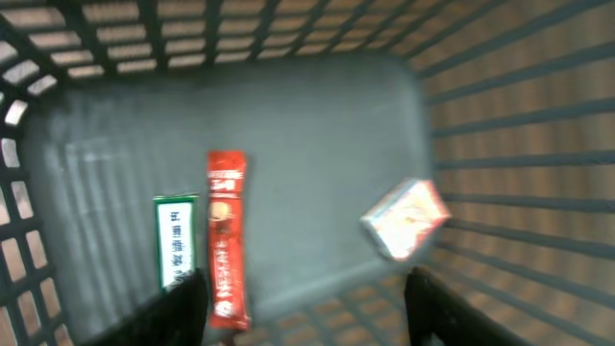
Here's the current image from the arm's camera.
distance between pixel (x=280, y=57) and pixel (x=403, y=170) (cm) ... 18
lens-to-pixel (x=223, y=146) distance (cm) ... 28
pixel (x=460, y=68)-pixel (x=403, y=170) closer to camera ... pixel (x=460, y=68)
